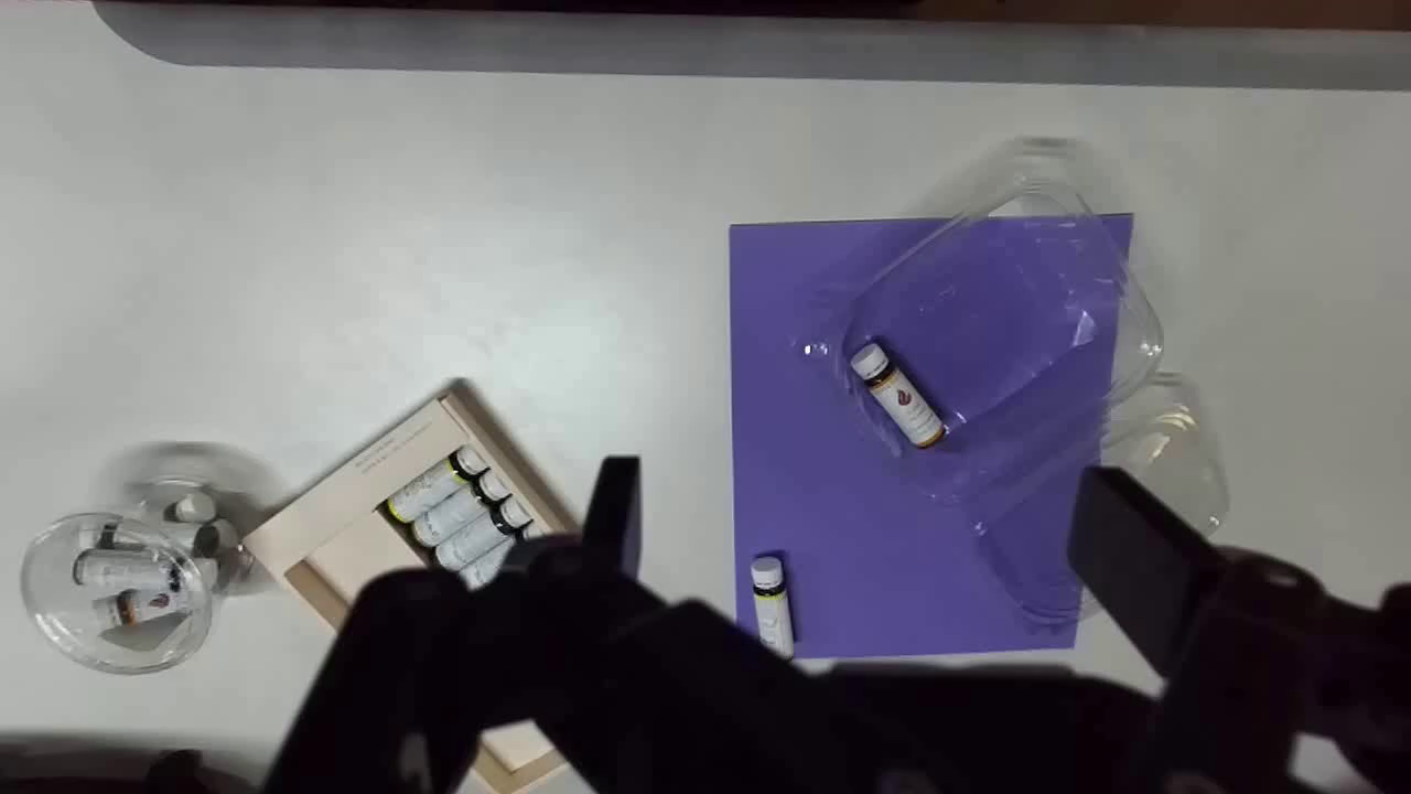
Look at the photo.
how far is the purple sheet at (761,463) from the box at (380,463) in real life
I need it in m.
Somewhere around 0.258 meters.
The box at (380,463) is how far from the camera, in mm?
Looks like 540 millimeters.
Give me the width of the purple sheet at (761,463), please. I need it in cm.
I'd estimate 25.9 centimeters.
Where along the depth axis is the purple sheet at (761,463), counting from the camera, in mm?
571 millimeters from the camera.
